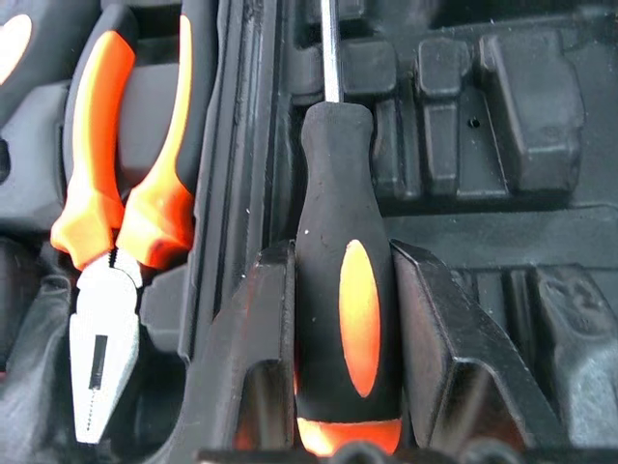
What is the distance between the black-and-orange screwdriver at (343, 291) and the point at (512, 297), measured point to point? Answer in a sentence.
Going straight from the black-and-orange screwdriver at (343, 291) to the point at (512, 297) covers 5.2 centimetres.
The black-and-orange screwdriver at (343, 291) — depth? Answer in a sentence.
The distance between the lens and the black-and-orange screwdriver at (343, 291) is 7.5 centimetres.
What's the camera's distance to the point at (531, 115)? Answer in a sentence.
Relative to the camera, the point at (531, 115) sits at a depth of 10.2 centimetres.
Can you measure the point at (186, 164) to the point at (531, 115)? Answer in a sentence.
From the point at (186, 164) to the point at (531, 115) it is 9.8 centimetres.
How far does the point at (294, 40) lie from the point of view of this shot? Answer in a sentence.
The distance from the camera to the point at (294, 40) is 12.6 centimetres.
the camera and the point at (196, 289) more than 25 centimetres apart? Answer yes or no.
no
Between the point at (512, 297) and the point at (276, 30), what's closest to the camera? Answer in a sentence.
Between the point at (512, 297) and the point at (276, 30), the one closer to the camera is the point at (512, 297).
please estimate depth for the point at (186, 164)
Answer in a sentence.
The distance from the camera to the point at (186, 164) is 11.4 centimetres.
